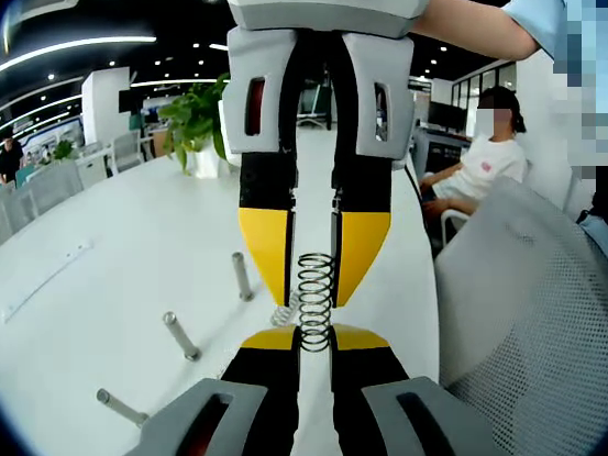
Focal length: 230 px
Comparing the spot at pixel (310, 118) and the spot at pixel (319, 157), the more distant object is the spot at pixel (310, 118).
The seated person at (486, 155) and the spot at pixel (366, 60) differ in depth, and the closer of them is the spot at pixel (366, 60).
The camera is separated from the spot at pixel (202, 285) by 25.9 centimeters.
The direct distance between the spot at pixel (202, 285) and the spot at pixel (397, 175) works out to 61.5 centimeters.
The depth of the spot at pixel (397, 175) is 65.7 centimeters.
The spot at pixel (125, 110) sits 241.9 centimeters from the camera.
